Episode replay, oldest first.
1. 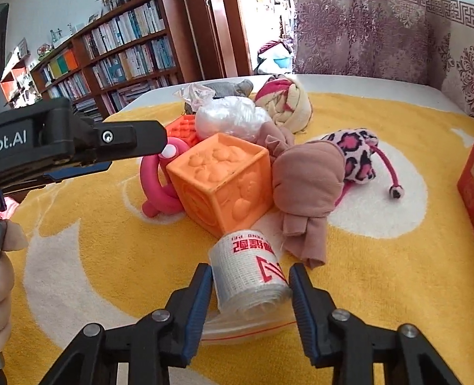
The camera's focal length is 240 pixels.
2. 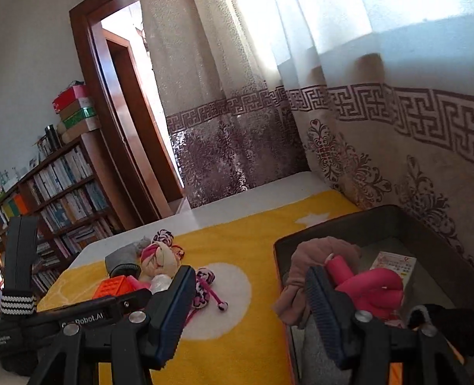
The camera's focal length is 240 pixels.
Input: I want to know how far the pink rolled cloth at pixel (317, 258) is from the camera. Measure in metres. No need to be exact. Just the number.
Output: 0.19
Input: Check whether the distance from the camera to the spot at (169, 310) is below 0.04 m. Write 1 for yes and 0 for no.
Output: 0
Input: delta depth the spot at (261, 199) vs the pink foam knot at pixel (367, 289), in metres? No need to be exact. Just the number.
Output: 0.43
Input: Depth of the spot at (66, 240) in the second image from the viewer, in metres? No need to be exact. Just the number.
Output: 1.52
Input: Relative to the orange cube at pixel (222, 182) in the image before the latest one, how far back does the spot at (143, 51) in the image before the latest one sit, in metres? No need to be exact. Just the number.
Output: 1.08
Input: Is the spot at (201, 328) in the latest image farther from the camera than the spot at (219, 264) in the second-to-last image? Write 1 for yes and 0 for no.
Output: 1
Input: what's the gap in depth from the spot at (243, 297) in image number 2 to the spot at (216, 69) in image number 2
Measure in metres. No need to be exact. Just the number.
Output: 0.31
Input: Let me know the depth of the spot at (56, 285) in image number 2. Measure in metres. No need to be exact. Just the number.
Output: 0.49
